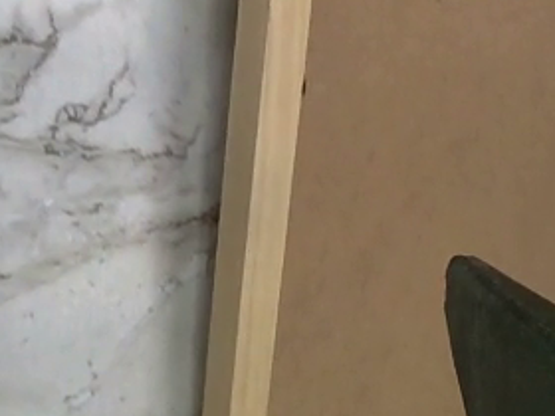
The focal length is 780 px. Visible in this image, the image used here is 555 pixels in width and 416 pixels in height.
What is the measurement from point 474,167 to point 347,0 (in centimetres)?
9.5

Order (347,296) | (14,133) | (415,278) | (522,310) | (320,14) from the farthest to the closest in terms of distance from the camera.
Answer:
(415,278) > (347,296) > (320,14) > (14,133) > (522,310)

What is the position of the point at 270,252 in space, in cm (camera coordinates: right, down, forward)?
(-0.2, 1.4, 24.0)

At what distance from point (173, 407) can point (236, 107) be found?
0.105m

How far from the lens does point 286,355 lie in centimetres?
26.5

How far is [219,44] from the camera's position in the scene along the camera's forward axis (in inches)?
9.67

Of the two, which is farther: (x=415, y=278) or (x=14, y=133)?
(x=415, y=278)

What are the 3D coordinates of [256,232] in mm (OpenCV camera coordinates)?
(-6, 7, 235)

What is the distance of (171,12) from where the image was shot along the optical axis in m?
0.232

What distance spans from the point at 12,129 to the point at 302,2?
8.9 cm

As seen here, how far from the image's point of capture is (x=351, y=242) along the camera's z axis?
0.886 ft

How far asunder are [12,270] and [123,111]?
2.20 inches

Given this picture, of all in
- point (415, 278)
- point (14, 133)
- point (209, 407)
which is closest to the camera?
point (14, 133)

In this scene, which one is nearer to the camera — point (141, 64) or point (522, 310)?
point (522, 310)

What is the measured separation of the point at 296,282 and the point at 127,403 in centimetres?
6.7

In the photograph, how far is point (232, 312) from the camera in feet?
0.792

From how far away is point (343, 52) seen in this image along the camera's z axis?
0.244m

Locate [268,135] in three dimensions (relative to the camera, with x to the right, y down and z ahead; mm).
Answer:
(-3, -21, 226)

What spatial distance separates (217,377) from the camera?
0.251 meters

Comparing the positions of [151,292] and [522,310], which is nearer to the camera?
[522,310]

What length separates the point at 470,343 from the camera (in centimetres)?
13.3

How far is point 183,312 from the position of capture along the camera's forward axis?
0.846ft

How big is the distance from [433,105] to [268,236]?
0.083 m
